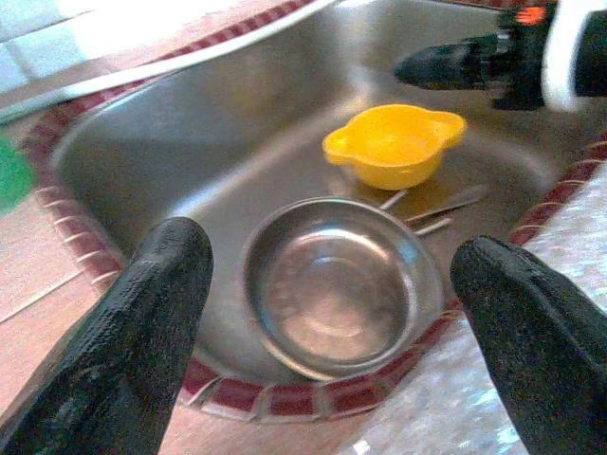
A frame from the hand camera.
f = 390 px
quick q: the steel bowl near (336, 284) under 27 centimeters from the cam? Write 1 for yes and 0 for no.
0
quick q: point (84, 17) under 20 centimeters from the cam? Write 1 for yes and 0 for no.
0
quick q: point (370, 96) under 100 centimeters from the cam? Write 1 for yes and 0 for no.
1
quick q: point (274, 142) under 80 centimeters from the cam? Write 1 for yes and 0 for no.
1
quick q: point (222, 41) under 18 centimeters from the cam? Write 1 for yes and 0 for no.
0
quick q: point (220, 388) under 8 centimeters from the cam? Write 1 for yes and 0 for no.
0
